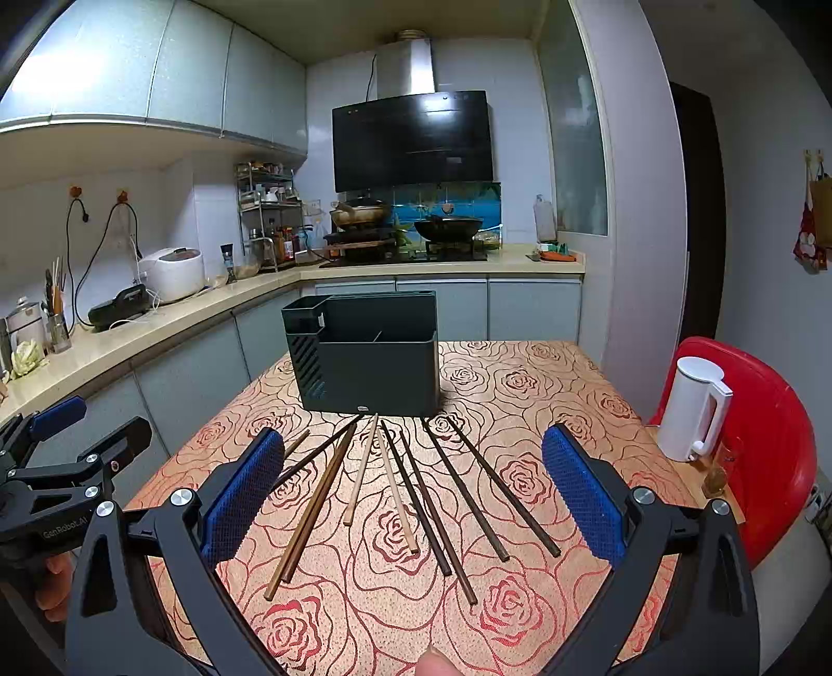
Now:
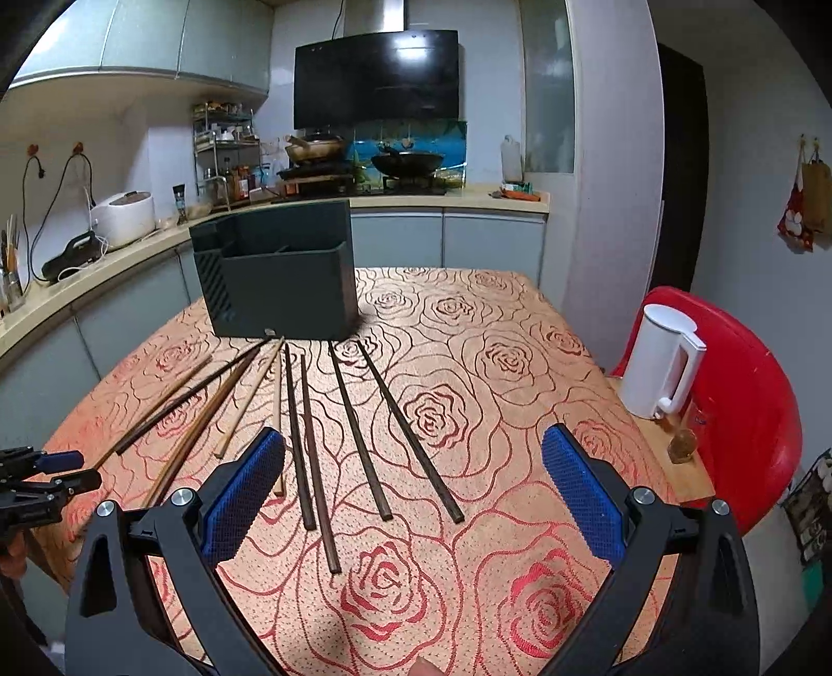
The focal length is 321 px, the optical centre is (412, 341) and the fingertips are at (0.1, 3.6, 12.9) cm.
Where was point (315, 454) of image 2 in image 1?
[437, 517]
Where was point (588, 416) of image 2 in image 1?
[639, 468]
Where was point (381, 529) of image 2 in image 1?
[501, 567]
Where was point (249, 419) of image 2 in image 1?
[367, 491]
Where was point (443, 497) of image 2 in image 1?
[543, 540]
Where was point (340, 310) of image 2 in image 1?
[431, 392]
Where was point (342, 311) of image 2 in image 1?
[434, 393]
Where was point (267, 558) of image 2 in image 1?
[413, 601]
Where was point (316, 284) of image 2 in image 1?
[412, 370]
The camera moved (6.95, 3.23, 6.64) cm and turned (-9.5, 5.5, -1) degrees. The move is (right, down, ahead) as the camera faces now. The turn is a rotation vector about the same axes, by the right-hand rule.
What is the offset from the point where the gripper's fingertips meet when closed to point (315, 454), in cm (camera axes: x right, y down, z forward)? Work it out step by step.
Match in image 1: (437, 517)
Lens distortion: too large to triangulate
Estimated depth ~ 22.9 cm
Right of the camera ~ -7.5 cm
Down from the camera ~ 8.8 cm
From the fingertips = (right, down, depth) - fingertips = (-7.5, 8.8, 22.9) - (0.1, 3.6, 12.9) = (-7.6, 5.2, 10.0) cm
If I closed now, would that point be between the fingertips? no
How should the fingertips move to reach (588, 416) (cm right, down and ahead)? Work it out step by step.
Match in image 1: (639, 468)
Lens distortion: too large to triangulate
Estimated depth ~ 26.2 cm
Right of the camera ~ 16.5 cm
Down from the camera ~ 7.0 cm
From the fingertips = (right, down, depth) - fingertips = (16.5, 7.0, 26.2) - (0.1, 3.6, 12.9) = (16.4, 3.4, 13.3) cm
If I closed now, would that point be between the fingertips? no
